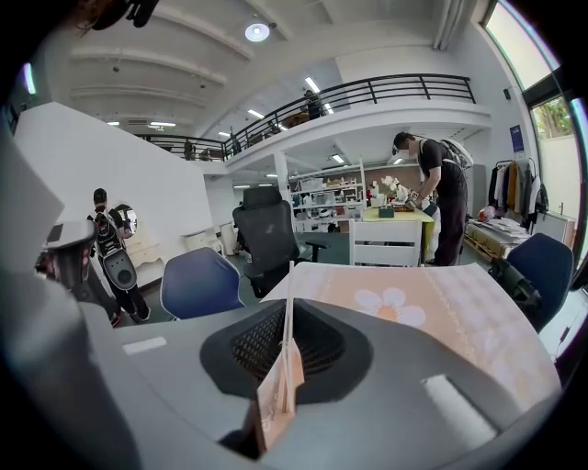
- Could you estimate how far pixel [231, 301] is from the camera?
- It's roughly 30in from the lens.
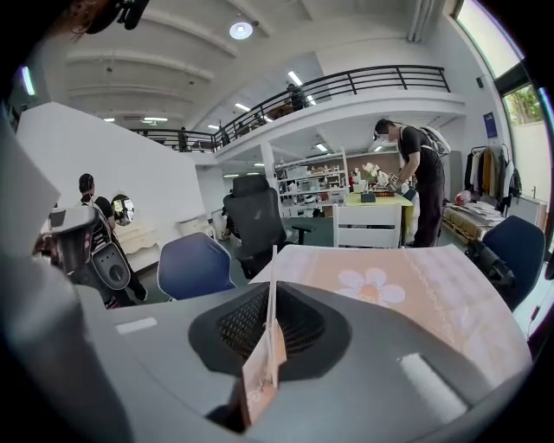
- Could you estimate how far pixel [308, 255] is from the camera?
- It's roughly 18in from the lens.
